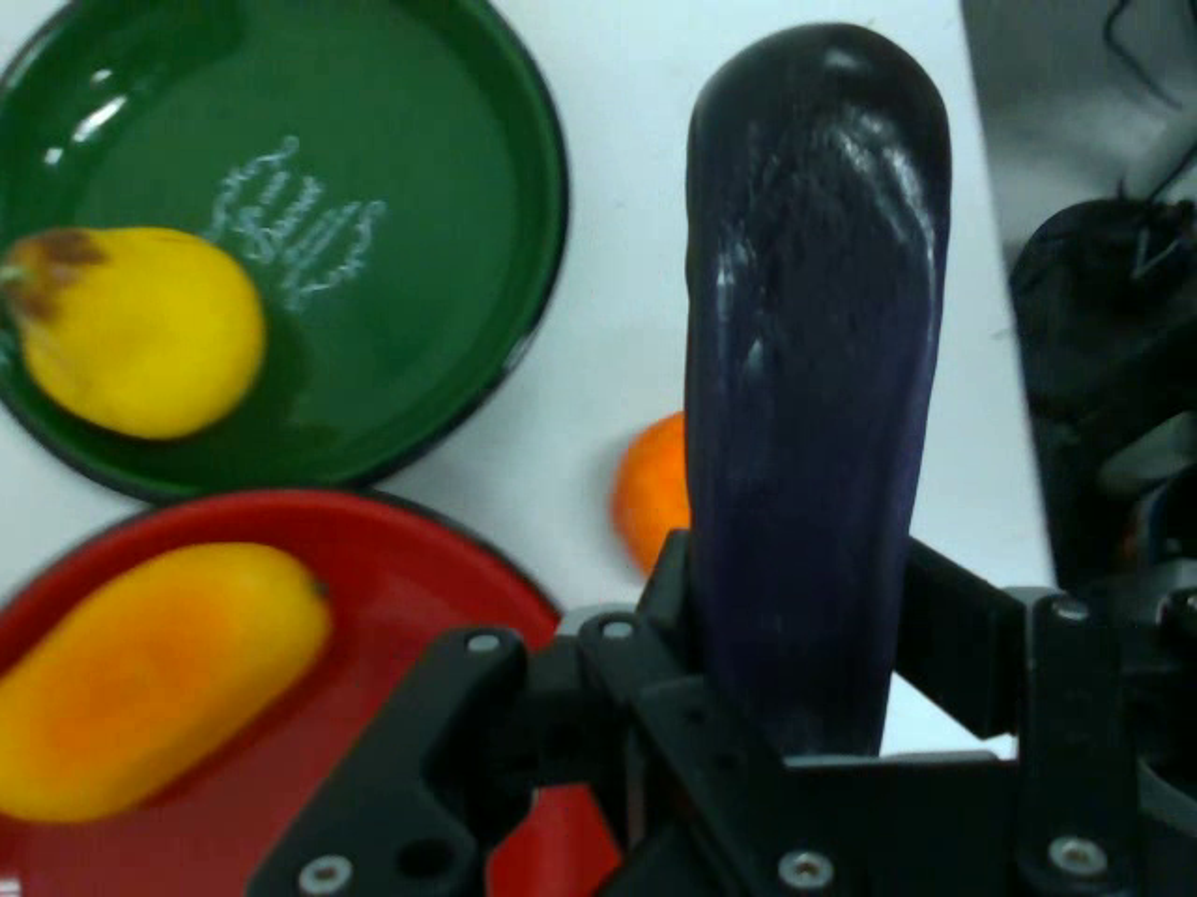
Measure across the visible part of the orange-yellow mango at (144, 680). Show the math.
Physical size: about 6.3 cm
Endpoints: (84, 598), (203, 759)
Size in pixels = sqrt((203 - 84)^2 + (759 - 598)^2) = 200 px
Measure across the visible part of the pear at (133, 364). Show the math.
Physical size: about 6.3 cm
Endpoints: (133, 228), (133, 438)
Size in pixels = 438 - 228 = 210 px
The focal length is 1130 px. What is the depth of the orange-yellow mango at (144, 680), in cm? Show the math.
Distance from the camera = focal length * physical size / size in pixels = 1130 * 6.3 / 200 = 35.6 cm
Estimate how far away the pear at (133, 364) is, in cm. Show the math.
Distance from the camera = focal length * physical size / size in pixels = 1130 * 6.3 / 210 = 33.9 cm
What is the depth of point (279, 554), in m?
0.371
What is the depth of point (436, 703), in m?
0.132
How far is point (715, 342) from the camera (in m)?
0.144
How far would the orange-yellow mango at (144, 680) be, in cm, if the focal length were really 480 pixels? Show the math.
Distance from the camera = focal length * physical size / size in pixels = 480 * 6.3 / 200 = 15.1 cm
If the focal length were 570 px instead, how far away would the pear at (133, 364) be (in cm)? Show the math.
Distance from the camera = focal length * physical size / size in pixels = 570 * 6.3 / 210 = 17.1 cm
